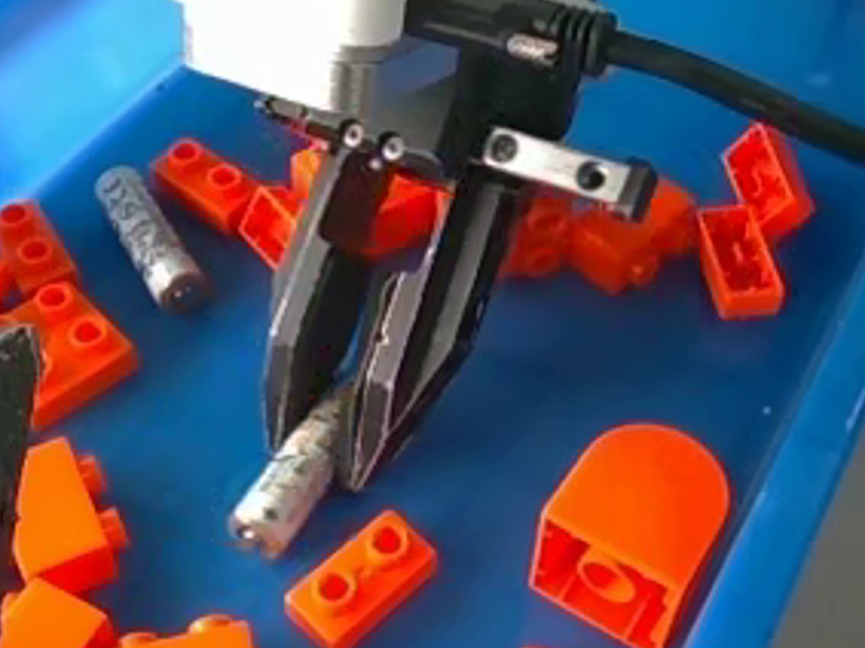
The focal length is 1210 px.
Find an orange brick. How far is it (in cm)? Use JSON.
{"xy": [362, 585], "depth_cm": 23.6}
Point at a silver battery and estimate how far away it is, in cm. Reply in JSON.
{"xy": [157, 252], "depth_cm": 29.0}
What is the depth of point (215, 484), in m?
0.263
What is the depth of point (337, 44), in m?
0.186
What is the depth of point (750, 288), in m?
0.280
